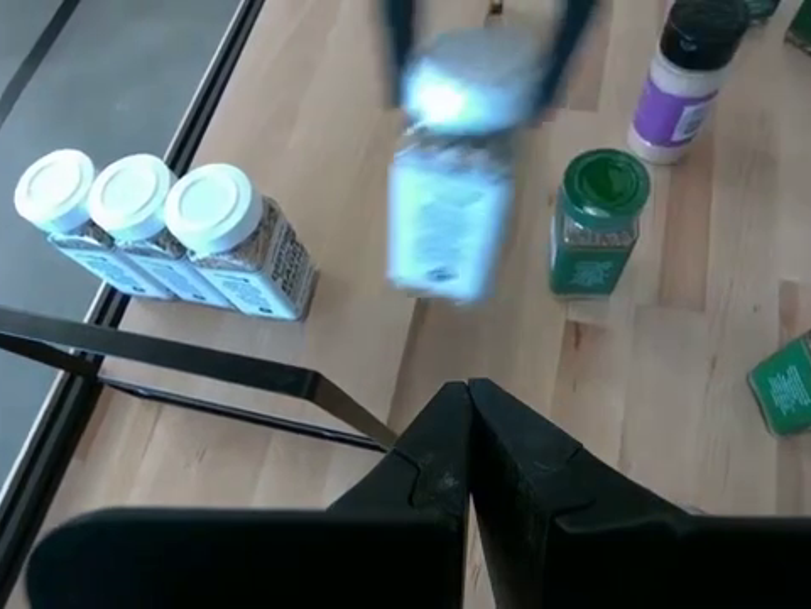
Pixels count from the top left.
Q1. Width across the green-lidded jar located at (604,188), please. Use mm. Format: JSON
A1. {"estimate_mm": 45}

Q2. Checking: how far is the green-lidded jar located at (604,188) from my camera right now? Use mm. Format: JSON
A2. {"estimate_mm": 284}

